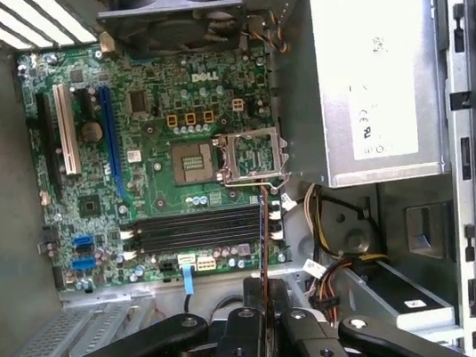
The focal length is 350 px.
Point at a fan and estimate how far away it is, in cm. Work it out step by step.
Location: (168, 15)
Endpoints: (98, 17), (244, 17)
Span in the image = 244 - 98 = 146 px
Physical span ≈ 9.2 cm
Distance = focal length · physical span / span in the image = 350 · 9.2 / 146 = 22.1 cm
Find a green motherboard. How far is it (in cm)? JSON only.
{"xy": [158, 109], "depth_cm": 35.0}
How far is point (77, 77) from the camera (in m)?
0.34
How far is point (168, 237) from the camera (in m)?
0.36
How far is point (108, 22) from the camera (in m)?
0.22
